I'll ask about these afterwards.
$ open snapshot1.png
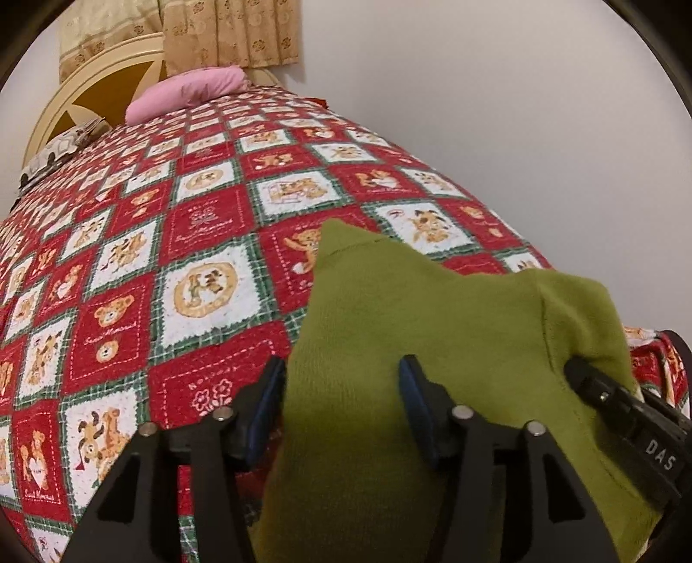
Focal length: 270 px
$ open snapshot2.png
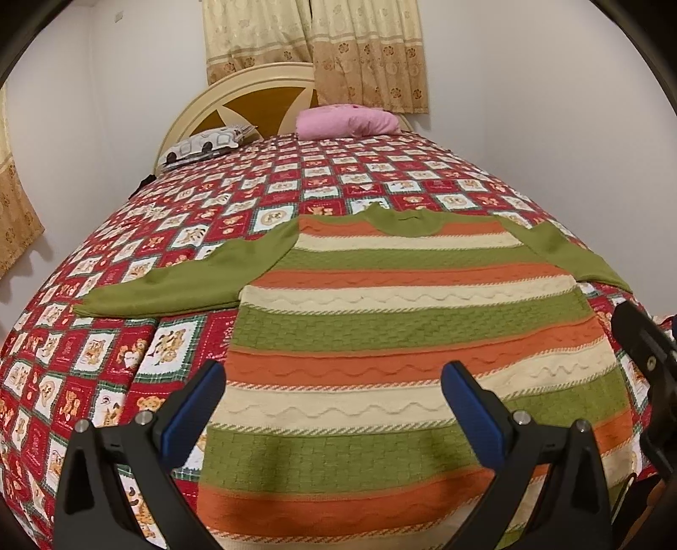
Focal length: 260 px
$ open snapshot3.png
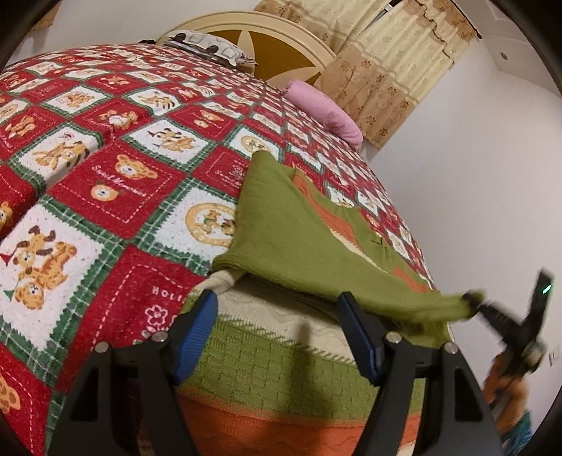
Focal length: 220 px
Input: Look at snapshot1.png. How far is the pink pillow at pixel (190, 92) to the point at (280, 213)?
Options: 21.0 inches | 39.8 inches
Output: 39.8 inches
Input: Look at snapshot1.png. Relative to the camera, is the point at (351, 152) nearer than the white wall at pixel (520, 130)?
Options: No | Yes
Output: Yes
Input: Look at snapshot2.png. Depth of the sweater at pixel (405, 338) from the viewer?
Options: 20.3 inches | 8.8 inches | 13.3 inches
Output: 8.8 inches
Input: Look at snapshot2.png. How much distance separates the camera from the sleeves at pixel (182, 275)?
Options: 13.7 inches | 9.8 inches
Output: 13.7 inches
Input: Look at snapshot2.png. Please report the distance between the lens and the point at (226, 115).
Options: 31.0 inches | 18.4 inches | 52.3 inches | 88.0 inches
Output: 52.3 inches
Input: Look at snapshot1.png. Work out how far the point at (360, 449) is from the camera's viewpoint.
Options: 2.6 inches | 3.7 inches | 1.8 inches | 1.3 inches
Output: 3.7 inches
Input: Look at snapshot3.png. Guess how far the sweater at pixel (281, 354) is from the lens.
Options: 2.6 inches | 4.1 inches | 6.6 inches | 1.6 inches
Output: 4.1 inches
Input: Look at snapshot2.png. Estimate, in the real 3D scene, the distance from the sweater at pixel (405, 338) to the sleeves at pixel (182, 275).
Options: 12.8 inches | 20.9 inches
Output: 12.8 inches
